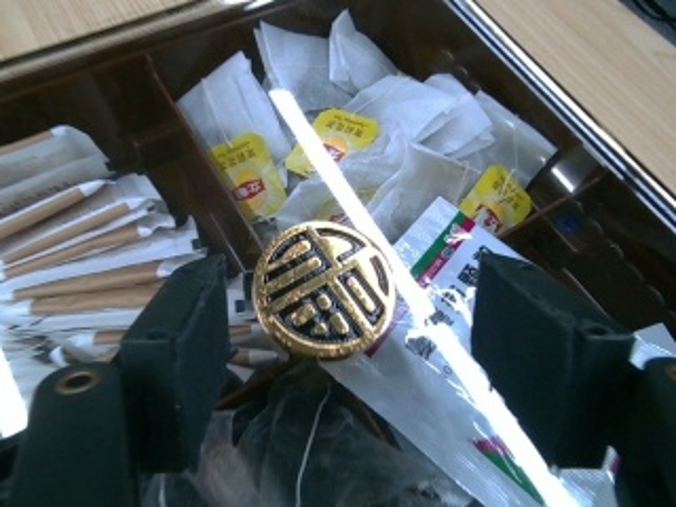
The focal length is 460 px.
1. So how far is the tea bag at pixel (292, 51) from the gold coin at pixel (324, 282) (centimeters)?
11
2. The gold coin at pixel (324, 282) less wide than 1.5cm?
no
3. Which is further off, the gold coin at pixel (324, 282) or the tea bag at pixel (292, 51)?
tea bag
